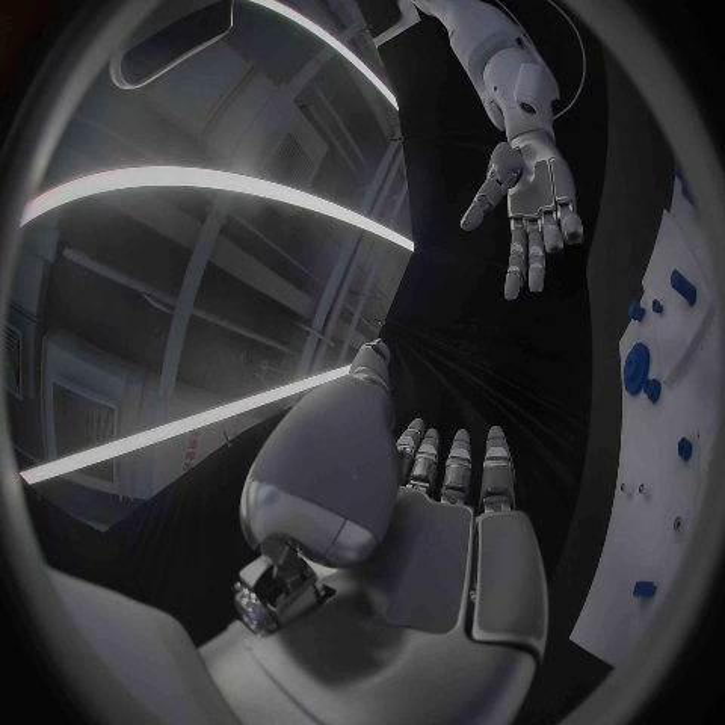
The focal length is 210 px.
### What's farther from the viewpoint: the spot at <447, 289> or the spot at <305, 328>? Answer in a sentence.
That's the spot at <305, 328>.

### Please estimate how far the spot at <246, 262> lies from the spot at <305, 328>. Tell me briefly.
Estimated: 0.98 metres.

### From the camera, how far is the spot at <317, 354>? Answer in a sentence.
That's 2.57 metres.

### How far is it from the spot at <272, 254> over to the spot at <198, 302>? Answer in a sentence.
It comes to 0.93 metres.

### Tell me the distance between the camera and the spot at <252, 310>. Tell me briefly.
Looks like 2.18 metres.

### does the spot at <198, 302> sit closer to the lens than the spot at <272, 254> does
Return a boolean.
true

